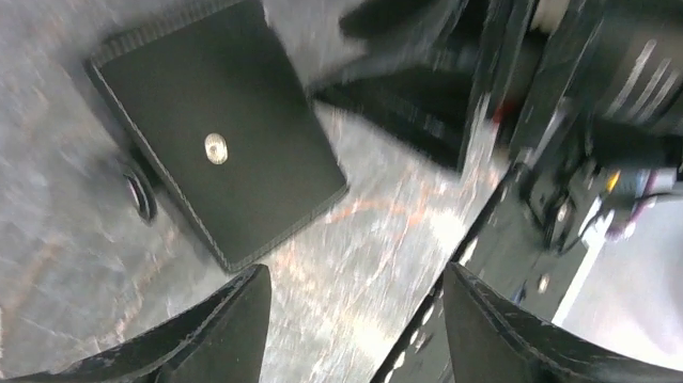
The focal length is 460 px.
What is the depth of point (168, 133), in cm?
18.2
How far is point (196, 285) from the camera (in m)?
0.209
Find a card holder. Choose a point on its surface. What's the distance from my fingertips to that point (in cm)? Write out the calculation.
Where the fingertips would meet: at (355, 274), depth ≈ 14.9 cm
Card holder: at (191, 74), depth ≈ 18.5 cm
Forward = object depth − fingertip depth = 18.5 − 14.9 = 3.6 cm
Right of the fingertips ≈ -6.6 cm
Down from the fingertips ≈ -7.6 cm
Straight-line distance = √(forward² + right² + down²) = √(3.6² + (-6.6)² + (-7.6)²) = 10.7 cm
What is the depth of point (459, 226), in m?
0.304
